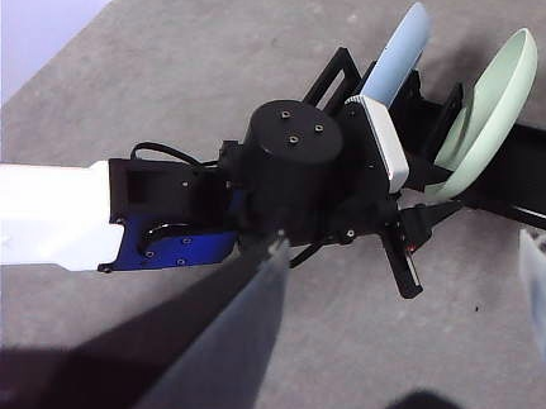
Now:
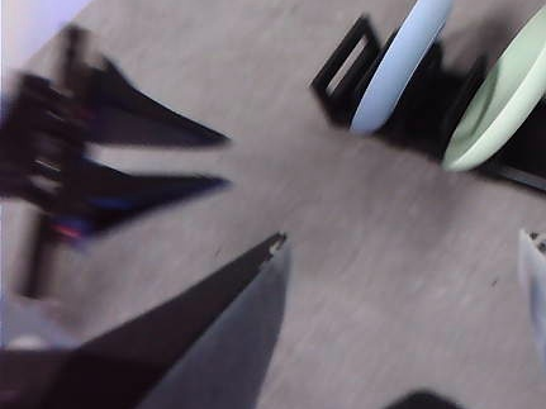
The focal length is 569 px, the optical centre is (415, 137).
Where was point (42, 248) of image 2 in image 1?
moved
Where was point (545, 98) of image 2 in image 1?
[519, 124]
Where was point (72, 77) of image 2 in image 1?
moved
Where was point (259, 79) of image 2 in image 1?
[239, 112]
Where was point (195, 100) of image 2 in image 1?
[177, 136]
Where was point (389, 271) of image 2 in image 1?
[372, 301]
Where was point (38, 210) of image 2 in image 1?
moved
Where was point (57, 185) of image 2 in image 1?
moved
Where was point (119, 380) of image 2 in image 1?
on the gripper
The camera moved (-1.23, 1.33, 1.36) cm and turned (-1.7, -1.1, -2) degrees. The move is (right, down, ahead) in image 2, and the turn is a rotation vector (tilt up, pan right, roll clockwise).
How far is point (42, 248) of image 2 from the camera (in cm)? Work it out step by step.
Match in image 1: it moved, so can't triangulate
Depth ~ 32.4 cm
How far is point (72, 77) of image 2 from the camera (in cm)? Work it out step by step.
Match in image 1: it moved, so can't triangulate
Depth ~ 35.7 cm
